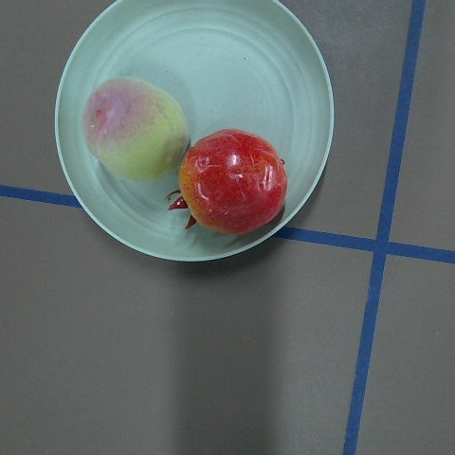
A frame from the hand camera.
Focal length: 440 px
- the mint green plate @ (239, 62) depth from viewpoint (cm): 36.6
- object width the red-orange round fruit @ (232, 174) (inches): 3.1
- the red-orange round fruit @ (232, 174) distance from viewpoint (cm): 29.7
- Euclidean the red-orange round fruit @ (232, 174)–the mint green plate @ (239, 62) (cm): 12.4
